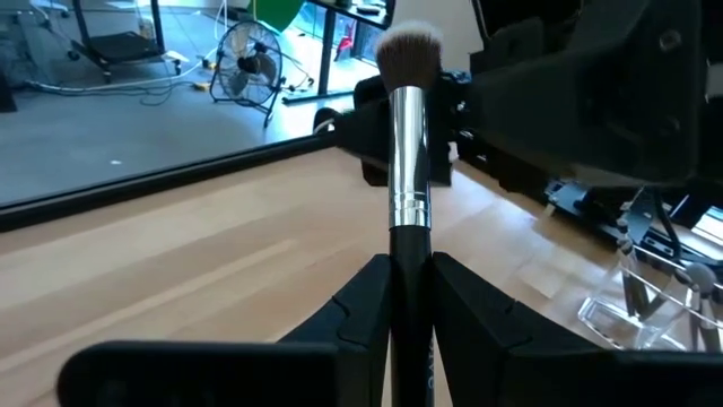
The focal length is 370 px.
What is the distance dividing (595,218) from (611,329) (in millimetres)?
191

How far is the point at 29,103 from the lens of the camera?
253.0 cm

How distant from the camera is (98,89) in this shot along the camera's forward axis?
2.915 metres

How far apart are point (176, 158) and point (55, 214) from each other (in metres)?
2.127

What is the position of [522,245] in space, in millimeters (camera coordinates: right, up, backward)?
(205, -50, -477)

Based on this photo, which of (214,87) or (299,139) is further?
(214,87)

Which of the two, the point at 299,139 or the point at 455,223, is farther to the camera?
the point at 299,139

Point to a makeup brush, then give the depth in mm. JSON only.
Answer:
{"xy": [408, 158], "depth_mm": 102}

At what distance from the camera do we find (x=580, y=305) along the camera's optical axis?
1.324ft

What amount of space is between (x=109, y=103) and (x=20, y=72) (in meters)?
0.623

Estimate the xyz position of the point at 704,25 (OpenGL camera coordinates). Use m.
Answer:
(0.097, 0.052, -0.105)

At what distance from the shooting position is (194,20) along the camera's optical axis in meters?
4.297

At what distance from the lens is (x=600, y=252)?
19.52 inches

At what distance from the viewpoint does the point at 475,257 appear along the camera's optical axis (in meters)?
0.441

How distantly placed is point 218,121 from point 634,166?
302.7 centimetres

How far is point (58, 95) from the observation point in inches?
106.16

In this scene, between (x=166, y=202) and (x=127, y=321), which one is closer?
(x=127, y=321)

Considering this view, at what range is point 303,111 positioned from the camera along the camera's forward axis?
3245 millimetres
